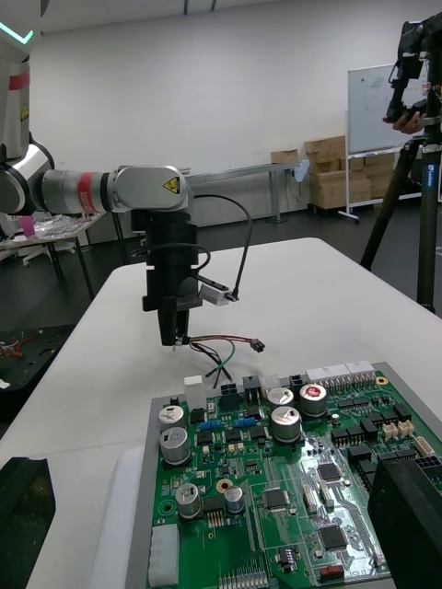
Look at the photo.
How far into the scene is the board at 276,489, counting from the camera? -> 0.200 meters.
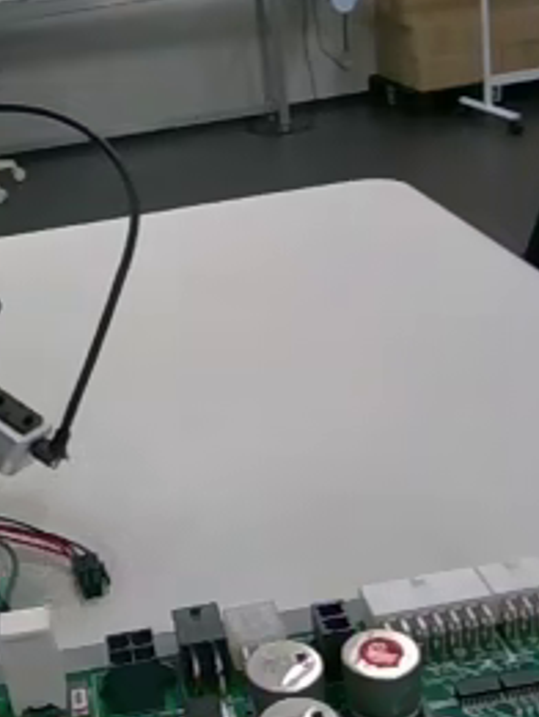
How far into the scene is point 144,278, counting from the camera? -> 1.058 meters.
